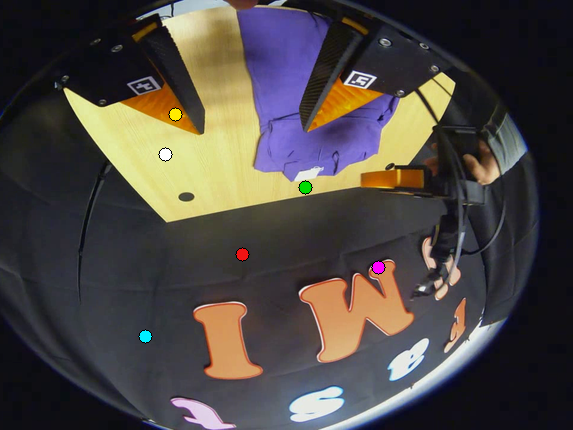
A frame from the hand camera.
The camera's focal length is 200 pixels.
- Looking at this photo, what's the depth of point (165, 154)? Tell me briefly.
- That's 382 millimeters.
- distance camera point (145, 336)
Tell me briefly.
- Estimated at 354 millimeters.
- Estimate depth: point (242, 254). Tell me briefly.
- Around 599 millimeters.
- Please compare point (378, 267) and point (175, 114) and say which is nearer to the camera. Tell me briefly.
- point (175, 114)
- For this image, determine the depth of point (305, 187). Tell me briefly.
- Maybe 742 millimeters.
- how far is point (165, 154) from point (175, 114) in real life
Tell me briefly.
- 376 millimeters or so.
